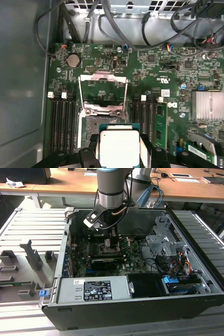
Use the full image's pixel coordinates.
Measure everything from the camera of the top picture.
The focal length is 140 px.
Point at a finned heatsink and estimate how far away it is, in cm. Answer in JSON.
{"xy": [207, 105], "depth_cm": 20.3}
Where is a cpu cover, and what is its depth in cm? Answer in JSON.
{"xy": [102, 76], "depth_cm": 21.6}
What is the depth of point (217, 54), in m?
0.22
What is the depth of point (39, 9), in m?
0.19
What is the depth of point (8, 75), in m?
0.14
